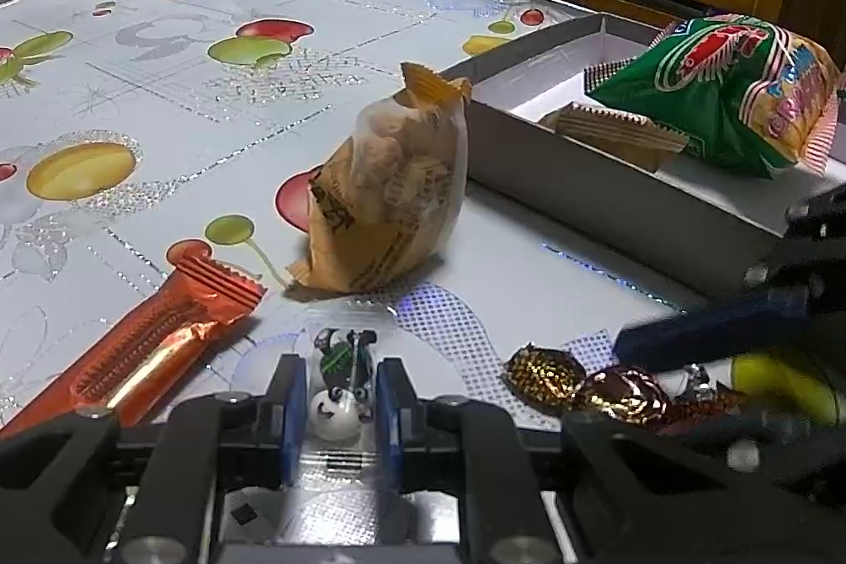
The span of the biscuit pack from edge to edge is 4.7 cm.
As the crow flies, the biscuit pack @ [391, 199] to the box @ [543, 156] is 7.4 cm.
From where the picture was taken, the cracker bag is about 23.2 cm away.
